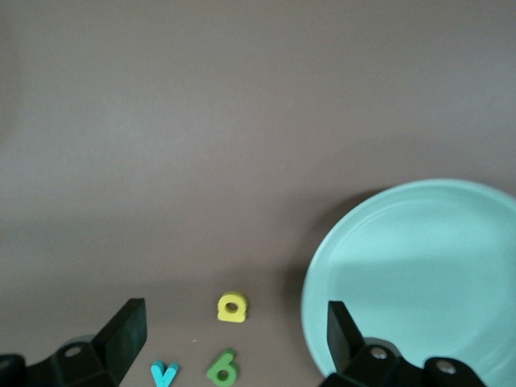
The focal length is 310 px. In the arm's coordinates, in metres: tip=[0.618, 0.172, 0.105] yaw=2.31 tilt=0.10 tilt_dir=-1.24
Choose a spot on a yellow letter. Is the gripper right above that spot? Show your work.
Yellow letter: at (230, 307)
Spot straight below the gripper: (258, 254)
Offset right in the image ≈ -0.025 m
Offset up in the image ≈ -0.050 m
Image right, in the arm's axes = (cos(yaw), sin(yaw)) = (cos(2.31), sin(2.31)) = (-0.674, 0.739)
Image up, in the arm's axes = (-sin(yaw), cos(yaw)) = (-0.739, -0.674)
Move = offset right × image right + offset up × image up = -0.025 × (-0.674, 0.739) + (-0.050) × (-0.739, -0.674) = (0.054, 0.015) m
Target = tip + move = (0.618, 0.172) + (0.054, 0.015) = (0.672, 0.187) m
Length of the move = √(0.054² + 0.015²) = 0.056 m
Lined up (within 0.02 m)? 0.056 ≥ 0.02, so no
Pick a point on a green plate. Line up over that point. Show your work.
Green plate: at (419, 273)
Spot straight below the gripper: (258, 254)
Offset right in the image ≈ 0.135 m
Offset up in the image ≈ -0.016 m
Image right, in the arm's axes = (cos(yaw), sin(yaw)) = (cos(2.31), sin(2.31)) = (-0.674, 0.739)
Image up, in the arm's axes = (-sin(yaw), cos(yaw)) = (-0.739, -0.674)
Move = offset right × image right + offset up × image up = 0.135 × (-0.674, 0.739) + (-0.016) × (-0.739, -0.674) = (-0.079, 0.111) m
Target = tip + move = (0.618, 0.172) + (-0.079, 0.111) = (0.539, 0.283) m
Length of the move = √((-0.079)² + 0.111²) = 0.136 m
Lined up already (within 0.02 m)? 0.136 ≥ 0.02, so no
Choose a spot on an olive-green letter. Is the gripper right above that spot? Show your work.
Olive-green letter: at (223, 368)
Spot straight below the gripper: (258, 254)
Offset right in the image ≈ -0.033 m
Offset up in the image ≈ -0.104 m
Image right, in the arm's axes = (cos(yaw), sin(yaw)) = (cos(2.31), sin(2.31)) = (-0.674, 0.739)
Image up, in the arm's axes = (-sin(yaw), cos(yaw)) = (-0.739, -0.674)
Move = offset right × image right + offset up × image up = -0.033 × (-0.674, 0.739) + (-0.104) × (-0.739, -0.674) = (0.099, 0.046) m
Target = tip + move = (0.618, 0.172) + (0.099, 0.046) = (0.717, 0.218) m
Length of the move = √(0.099² + 0.046²) = 0.109 m
Lined up (within 0.02 m)? 0.109 ≥ 0.02, so no
